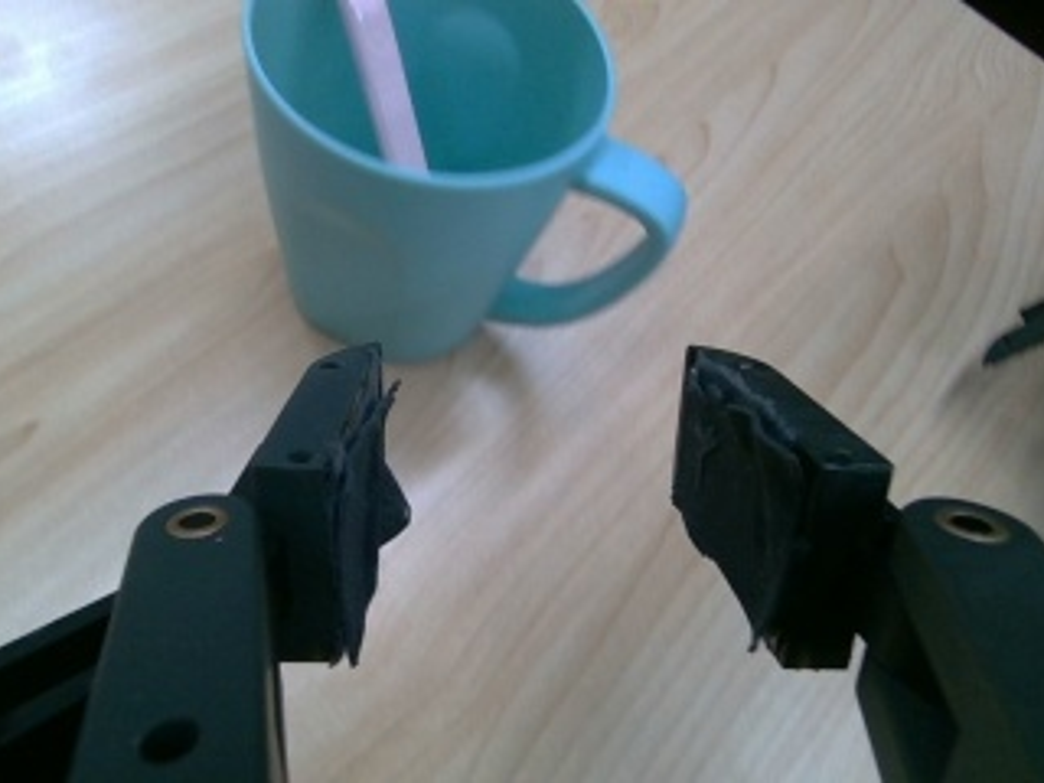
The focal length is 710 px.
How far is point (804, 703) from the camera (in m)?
0.218
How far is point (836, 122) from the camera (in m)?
0.343
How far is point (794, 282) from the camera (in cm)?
29.3
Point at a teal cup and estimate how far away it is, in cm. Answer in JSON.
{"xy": [409, 239], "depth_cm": 17.0}
